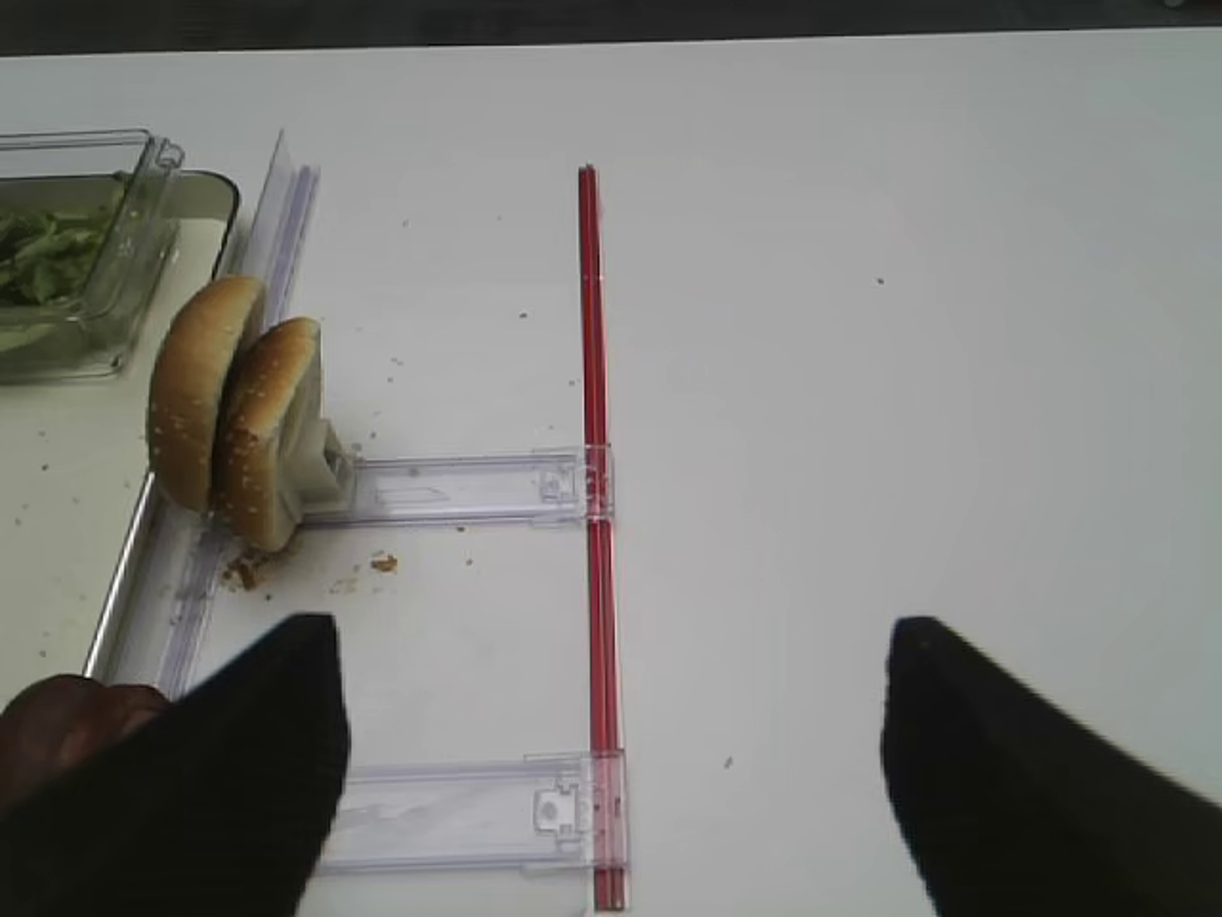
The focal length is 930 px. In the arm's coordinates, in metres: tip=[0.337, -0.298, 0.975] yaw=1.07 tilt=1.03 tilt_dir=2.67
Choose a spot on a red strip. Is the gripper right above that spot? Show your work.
Red strip: at (596, 516)
Where the gripper would land: below the picture
Error right in the picture: about -0.017 m
Error up in the picture: about 0.170 m
Picture right, in the arm's axes = (cos(yaw), sin(yaw)) = (cos(1.07), sin(1.07)) = (0.480, 0.877)
Picture up, in the arm's axes = (-sin(yaw), cos(yaw)) = (-0.877, 0.480)
Move = error right * picture right + error up * picture up = -0.017 * (0.480, 0.877) + 0.170 * (-0.877, 0.480) = (-0.157, 0.067) m
Target = tip + move = (0.337, -0.298) + (-0.157, 0.067) = (0.180, -0.231) m
Length of the move = sqrt((-0.157)^2 + 0.067^2) = 0.171 m
Lined up (within 0.02 m)? 0.171 >= 0.02, so no
